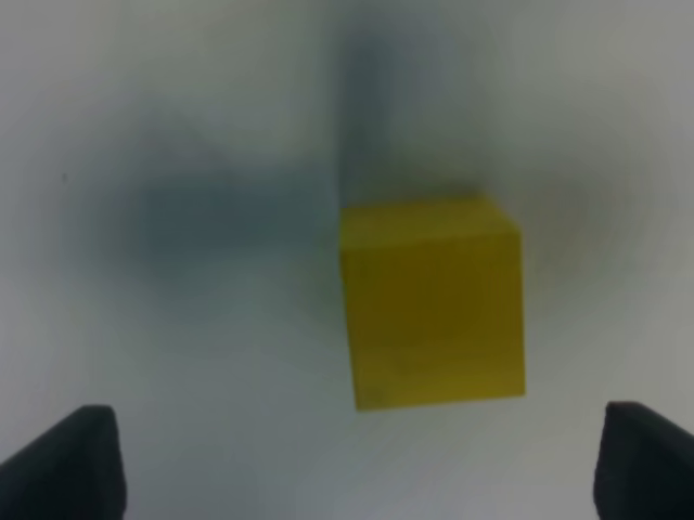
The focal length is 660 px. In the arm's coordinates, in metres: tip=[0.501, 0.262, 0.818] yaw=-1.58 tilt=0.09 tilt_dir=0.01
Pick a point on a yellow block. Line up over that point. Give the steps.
Yellow block: pixel (432, 276)
Where the gripper would land: (366, 353)
Offset right in the picture: about 0.015 m
Offset up in the picture: about 0.019 m
Picture right, in the arm's axes = (cos(yaw), sin(yaw)) = (cos(-1.58), sin(-1.58)) = (-0.009, -1.000)
Picture up, in the arm's axes = (-sin(yaw), cos(yaw)) = (1.000, -0.009)
Move = offset right * picture right + offset up * picture up = 0.015 * (-0.009, -1.000) + 0.019 * (1.000, -0.009) = (0.019, -0.015) m
New position = tip + move = (0.501, 0.262) + (0.019, -0.015) = (0.520, 0.247) m
Distance to move = sqrt(0.019^2 + (-0.015)^2) = 0.024 m
Already lined up (within 0.02 m)? 0.024 >= 0.02, so no
